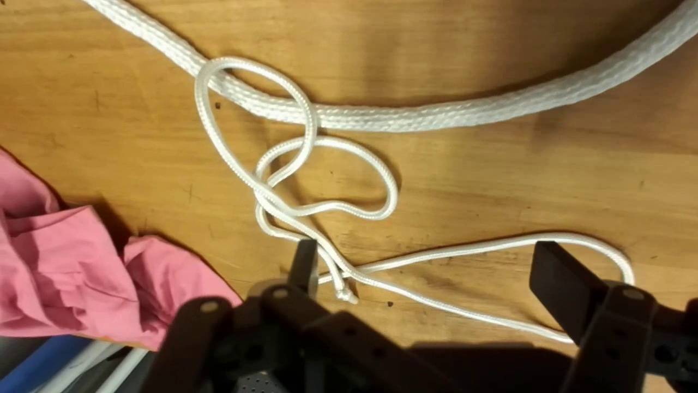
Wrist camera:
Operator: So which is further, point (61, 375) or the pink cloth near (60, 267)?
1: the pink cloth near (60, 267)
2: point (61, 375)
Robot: 2
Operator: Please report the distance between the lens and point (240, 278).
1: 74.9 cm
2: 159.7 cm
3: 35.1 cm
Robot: 3
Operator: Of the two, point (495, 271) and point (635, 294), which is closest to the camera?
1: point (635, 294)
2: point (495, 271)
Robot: 1
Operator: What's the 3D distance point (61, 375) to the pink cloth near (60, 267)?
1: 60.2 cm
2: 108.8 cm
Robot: 1
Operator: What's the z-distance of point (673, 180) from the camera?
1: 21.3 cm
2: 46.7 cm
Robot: 1
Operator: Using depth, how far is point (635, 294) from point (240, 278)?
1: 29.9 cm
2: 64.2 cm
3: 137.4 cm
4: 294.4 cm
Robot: 1
